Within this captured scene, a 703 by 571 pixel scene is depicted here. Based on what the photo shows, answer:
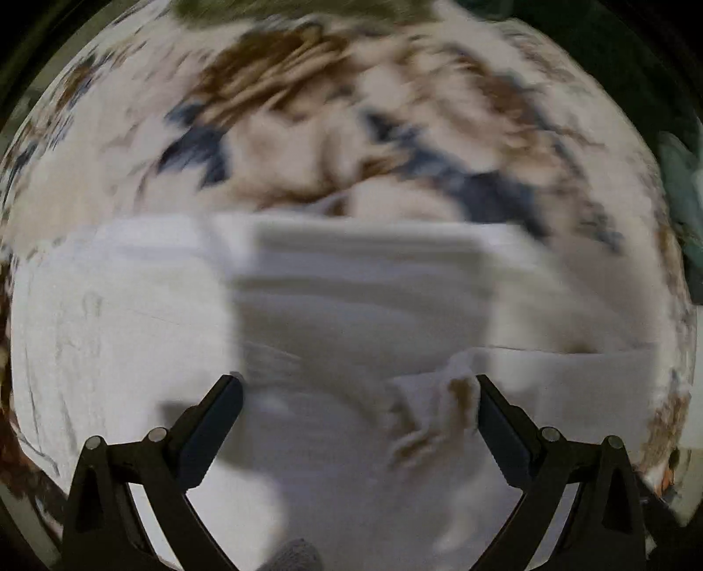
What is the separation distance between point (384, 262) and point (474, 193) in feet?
0.225

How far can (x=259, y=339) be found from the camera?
105mm

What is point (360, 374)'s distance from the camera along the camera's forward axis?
10.9 centimetres

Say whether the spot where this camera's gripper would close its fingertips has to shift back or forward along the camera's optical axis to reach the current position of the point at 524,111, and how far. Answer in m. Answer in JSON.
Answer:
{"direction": "forward", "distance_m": 0.026}

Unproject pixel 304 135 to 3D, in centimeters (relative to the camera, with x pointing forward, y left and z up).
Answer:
(11.8, 2.5, 8.3)

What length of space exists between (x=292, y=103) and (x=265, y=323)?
0.398ft

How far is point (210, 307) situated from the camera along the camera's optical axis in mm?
103

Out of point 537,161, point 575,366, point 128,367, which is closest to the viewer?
point 128,367

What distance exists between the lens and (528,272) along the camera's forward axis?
126 millimetres

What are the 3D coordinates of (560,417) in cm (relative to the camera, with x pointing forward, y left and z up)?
(11.9, -12.9, -7.5)

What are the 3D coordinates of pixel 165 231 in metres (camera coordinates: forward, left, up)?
(0.101, 0.088, 0.031)

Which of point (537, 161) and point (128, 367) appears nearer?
point (128, 367)

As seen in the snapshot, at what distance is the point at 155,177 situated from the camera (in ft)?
0.336

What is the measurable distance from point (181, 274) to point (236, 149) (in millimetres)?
67

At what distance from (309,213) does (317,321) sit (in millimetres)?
47

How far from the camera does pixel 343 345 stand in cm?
11.0

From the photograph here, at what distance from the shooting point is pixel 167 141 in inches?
4.20

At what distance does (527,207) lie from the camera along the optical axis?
137 millimetres

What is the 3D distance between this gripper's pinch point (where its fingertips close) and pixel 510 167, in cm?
15.7

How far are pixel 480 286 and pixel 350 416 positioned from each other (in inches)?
3.37

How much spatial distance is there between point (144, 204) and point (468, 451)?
0.675 feet

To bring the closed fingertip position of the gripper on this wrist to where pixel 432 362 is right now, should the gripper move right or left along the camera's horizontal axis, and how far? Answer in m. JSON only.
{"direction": "right", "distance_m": 0.035}

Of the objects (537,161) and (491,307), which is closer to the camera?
(491,307)

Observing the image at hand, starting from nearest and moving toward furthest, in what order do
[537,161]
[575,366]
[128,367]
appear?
[128,367], [575,366], [537,161]

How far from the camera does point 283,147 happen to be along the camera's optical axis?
4.53 inches

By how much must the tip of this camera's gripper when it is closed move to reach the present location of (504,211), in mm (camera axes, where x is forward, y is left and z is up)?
(2, -87, 85)

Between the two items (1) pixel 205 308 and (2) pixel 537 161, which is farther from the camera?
(2) pixel 537 161
